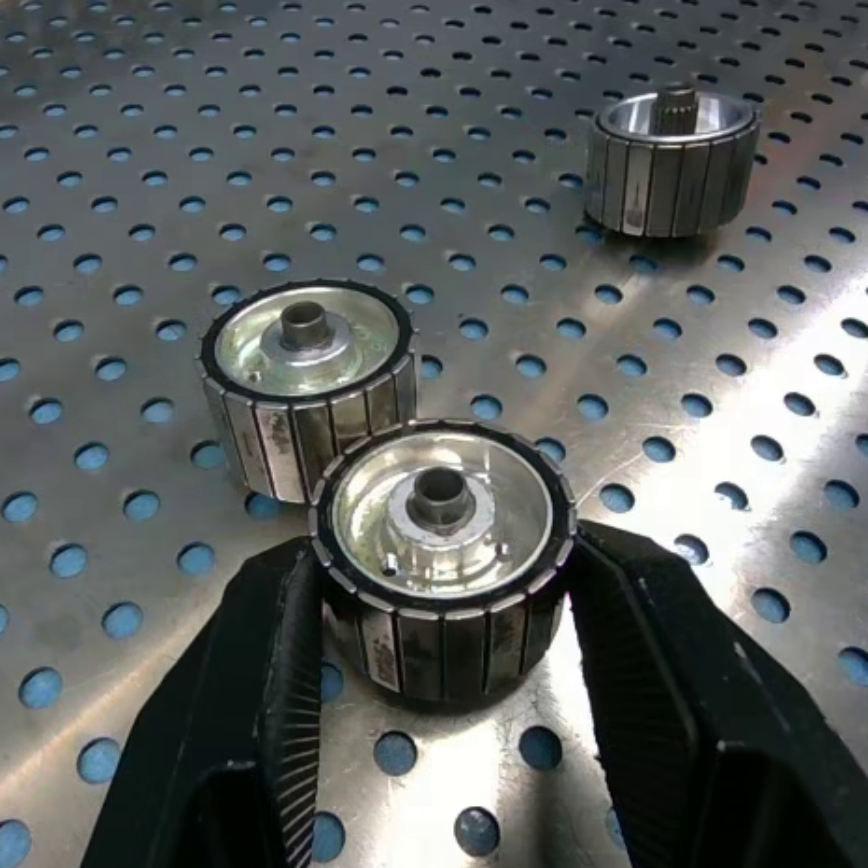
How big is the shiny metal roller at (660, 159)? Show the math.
Actual size ≈ 3.7 cm
Opposite edges: (588, 147), (748, 175)
Size in the image = √((748 - 588)² + (175 - 147)²) = 162 px
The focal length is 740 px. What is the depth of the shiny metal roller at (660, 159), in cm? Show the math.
Depth = focal length × actual size / size in the image = 740 × 3.7 / 162 = 16.9 cm
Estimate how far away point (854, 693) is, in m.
0.11
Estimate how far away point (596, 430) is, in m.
0.15
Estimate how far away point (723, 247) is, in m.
0.18
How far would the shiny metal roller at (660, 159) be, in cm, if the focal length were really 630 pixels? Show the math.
Depth = focal length × actual size / size in the image = 630 × 3.7 / 162 = 14.4 cm
